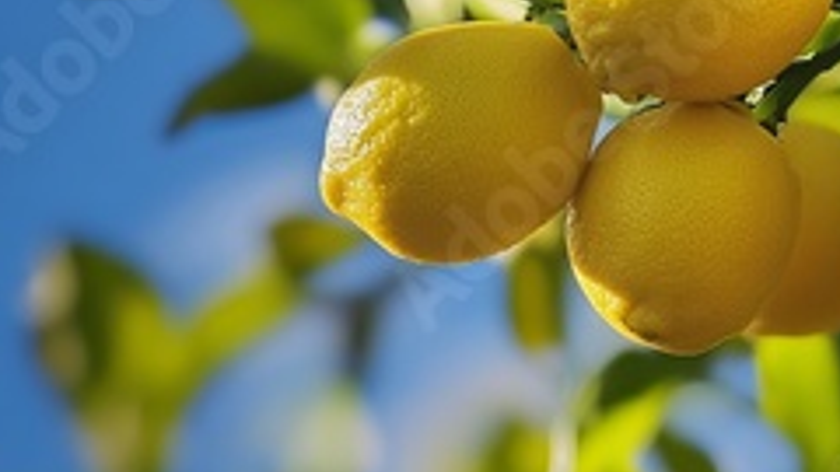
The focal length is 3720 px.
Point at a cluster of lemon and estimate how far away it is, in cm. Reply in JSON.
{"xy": [750, 187], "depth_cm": 90.7}
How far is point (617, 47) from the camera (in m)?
0.897
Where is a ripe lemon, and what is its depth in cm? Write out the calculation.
Pixel: (460, 141)
Opposite edges: (327, 204), (589, 78)
Size in the image = sqrt((589 - 327)**2 + (204 - 78)**2) = 291 px
Actual size ~ 7.2 cm
Distance = focal length * actual size / size in the image = 3720 * 7.2 / 291 = 92.0 cm
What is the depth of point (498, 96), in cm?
91.4
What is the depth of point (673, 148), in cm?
90.9
